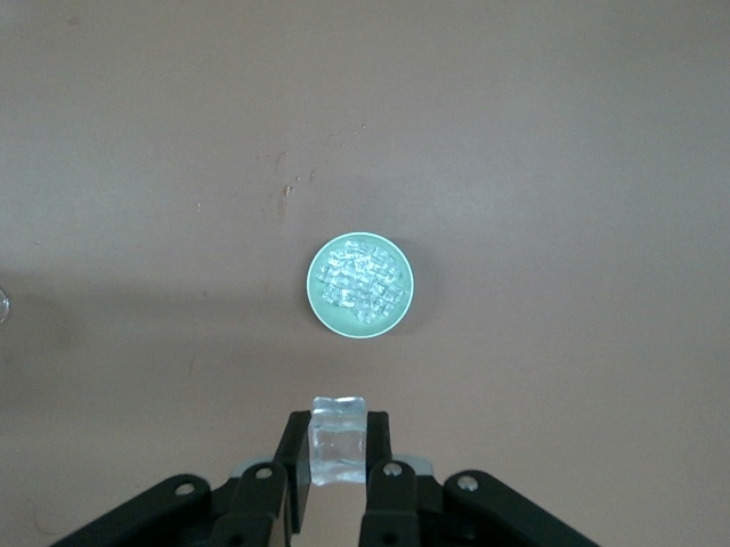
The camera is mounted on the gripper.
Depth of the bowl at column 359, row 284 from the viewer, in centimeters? 58.7 centimeters
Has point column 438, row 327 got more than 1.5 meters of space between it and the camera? no
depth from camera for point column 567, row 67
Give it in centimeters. 57.8 centimeters
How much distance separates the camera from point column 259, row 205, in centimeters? 60.4 centimeters
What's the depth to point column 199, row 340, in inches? 24.5 inches
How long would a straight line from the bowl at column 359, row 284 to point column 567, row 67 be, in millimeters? 396 millimeters
